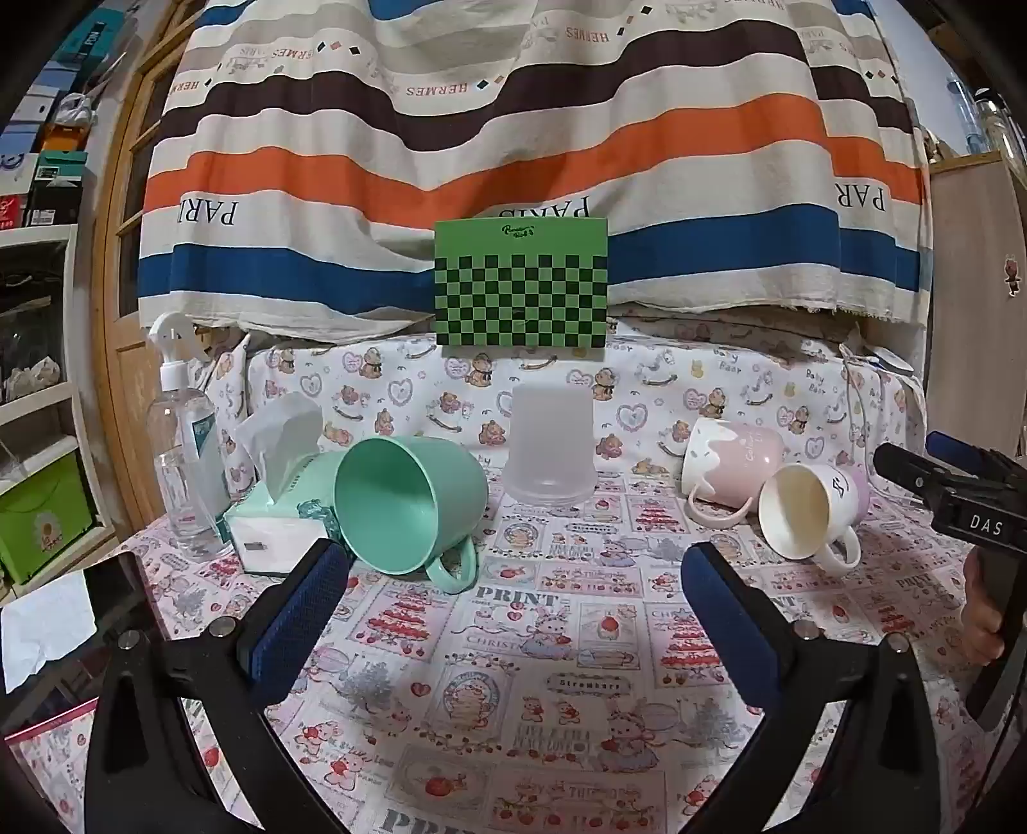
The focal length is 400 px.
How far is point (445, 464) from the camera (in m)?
0.253
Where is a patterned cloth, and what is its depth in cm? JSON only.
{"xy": [514, 674], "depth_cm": 18.1}
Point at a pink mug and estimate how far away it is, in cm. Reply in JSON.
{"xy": [732, 462], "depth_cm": 31.9}
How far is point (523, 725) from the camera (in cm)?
14.9
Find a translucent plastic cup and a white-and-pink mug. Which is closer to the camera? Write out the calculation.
Translucent plastic cup: at (549, 446), depth ≈ 37.2 cm
White-and-pink mug: at (809, 507), depth ≈ 27.2 cm
Compare the depths: 27.2 < 37.2
Closer: white-and-pink mug
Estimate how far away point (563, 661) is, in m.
0.189
